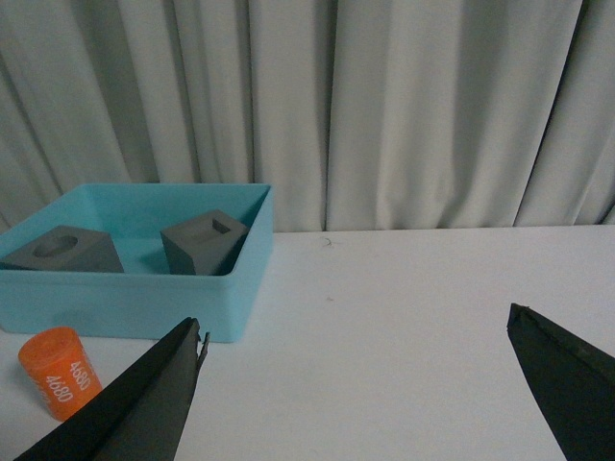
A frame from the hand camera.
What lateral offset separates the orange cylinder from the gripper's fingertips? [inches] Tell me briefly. 9.0 in to the left, approximately.
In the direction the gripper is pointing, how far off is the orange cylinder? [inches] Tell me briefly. Approximately 6.1 in.
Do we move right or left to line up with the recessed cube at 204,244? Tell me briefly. Left, judging by the image.
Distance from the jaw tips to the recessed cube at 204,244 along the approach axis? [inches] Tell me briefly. About 13.1 in along the axis.
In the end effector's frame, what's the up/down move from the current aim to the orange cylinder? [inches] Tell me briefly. Should be 7.4 in down.
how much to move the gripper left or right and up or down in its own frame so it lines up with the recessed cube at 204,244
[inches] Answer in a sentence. The gripper should go 5.5 in to the left and 7.1 in down.
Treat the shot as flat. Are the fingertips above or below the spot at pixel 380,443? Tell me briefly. In the shot, the fingertips are above the spot at pixel 380,443.
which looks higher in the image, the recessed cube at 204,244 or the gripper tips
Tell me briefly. In the image, the recessed cube at 204,244 appears higher than the gripper tips.
